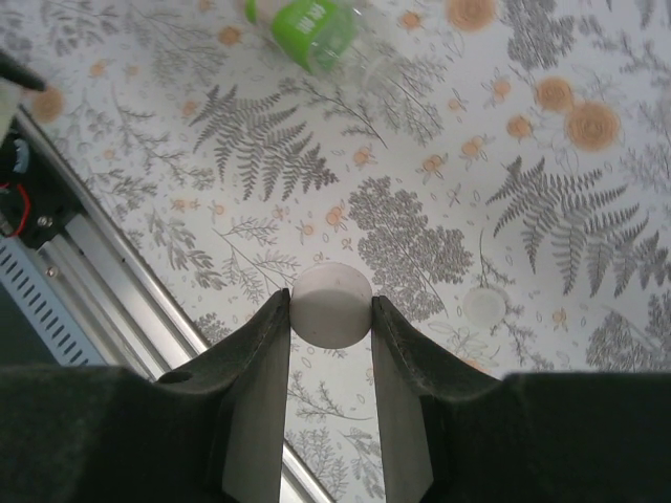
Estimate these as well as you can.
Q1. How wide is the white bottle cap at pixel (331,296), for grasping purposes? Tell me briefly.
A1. 2.7 centimeters or so.

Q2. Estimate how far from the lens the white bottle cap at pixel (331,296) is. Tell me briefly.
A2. 13.5 centimeters.

